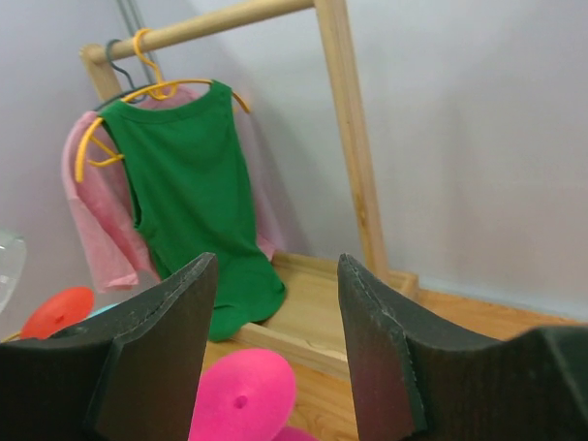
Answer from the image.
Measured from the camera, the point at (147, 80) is 80.1cm away.
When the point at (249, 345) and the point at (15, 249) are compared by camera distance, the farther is the point at (249, 345).
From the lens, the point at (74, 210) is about 61.3cm away.
